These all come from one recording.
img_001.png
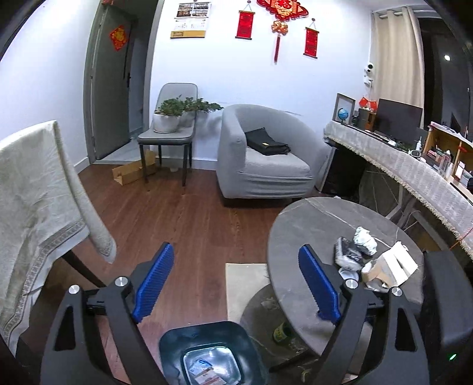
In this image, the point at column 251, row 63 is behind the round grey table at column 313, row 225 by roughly 904 mm.
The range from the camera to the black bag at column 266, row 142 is 1299 mm.
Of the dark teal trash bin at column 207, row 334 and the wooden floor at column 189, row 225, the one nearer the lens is the dark teal trash bin.
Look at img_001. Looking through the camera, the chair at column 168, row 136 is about 1163 mm away.
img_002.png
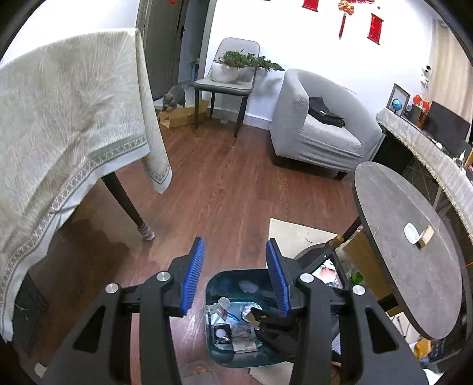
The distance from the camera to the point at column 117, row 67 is 209 mm.
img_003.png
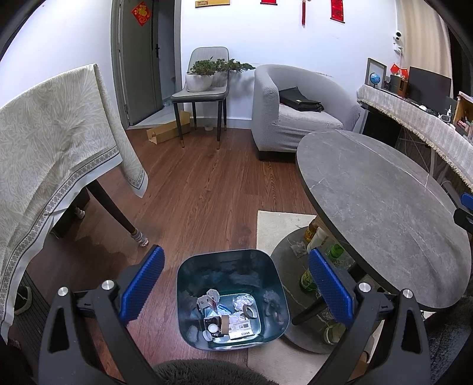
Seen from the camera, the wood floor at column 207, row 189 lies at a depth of 1018 mm.
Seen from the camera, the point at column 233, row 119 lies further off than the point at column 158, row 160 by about 395 mm.
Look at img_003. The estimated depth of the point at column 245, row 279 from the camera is 534 mm.
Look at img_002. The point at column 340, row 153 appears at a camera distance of 1040 mm.
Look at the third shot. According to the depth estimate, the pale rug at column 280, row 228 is 825 mm from the camera.
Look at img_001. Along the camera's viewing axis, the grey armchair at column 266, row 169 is 1105 mm out.
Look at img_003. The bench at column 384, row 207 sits 193 mm from the camera.
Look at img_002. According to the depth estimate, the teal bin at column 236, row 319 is 507 mm from the camera.
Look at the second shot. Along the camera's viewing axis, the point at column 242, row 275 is 407 mm out.
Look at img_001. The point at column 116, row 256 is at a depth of 771 mm.
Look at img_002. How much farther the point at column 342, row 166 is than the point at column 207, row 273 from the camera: 477 mm.
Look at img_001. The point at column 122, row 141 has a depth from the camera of 2234 mm.
